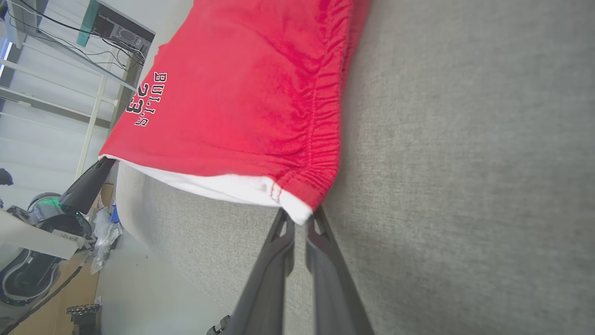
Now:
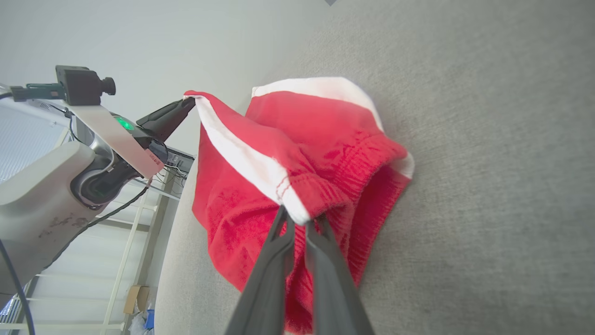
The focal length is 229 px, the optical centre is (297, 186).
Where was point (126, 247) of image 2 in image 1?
[85, 141]
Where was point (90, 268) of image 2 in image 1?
[46, 159]
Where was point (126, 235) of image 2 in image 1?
[84, 129]
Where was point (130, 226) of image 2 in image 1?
[87, 119]
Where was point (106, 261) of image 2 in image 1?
[63, 154]
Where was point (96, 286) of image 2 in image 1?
[54, 179]
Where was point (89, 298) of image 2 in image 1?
[47, 190]
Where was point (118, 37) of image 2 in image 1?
out of view
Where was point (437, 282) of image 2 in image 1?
[459, 81]
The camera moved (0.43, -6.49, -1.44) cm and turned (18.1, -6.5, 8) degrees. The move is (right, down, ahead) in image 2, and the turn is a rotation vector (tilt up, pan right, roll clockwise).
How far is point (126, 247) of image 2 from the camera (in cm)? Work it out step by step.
In image 1: (85, 141)
Lens distortion: too large to triangulate
Estimated depth ≈ 188.6 cm
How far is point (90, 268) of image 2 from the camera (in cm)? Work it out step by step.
In image 1: (46, 159)
Lens distortion: too large to triangulate
Estimated depth ≈ 173.3 cm
